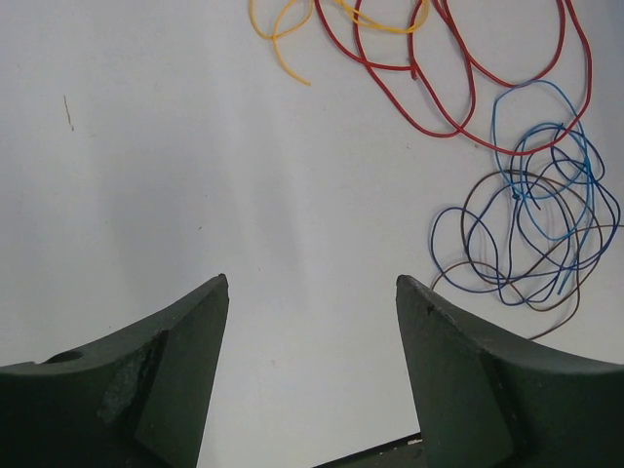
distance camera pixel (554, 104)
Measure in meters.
0.37 m or so.
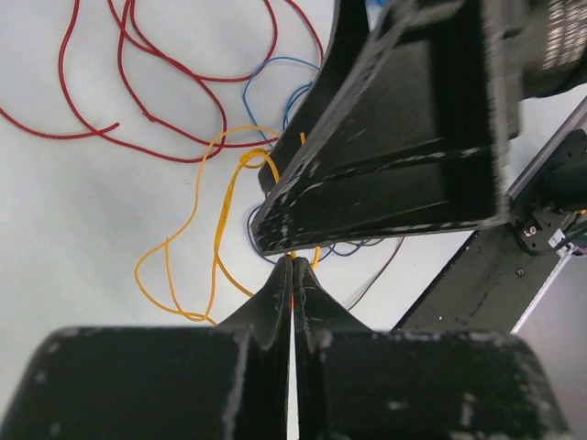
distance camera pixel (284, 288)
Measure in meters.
0.11 m or so.
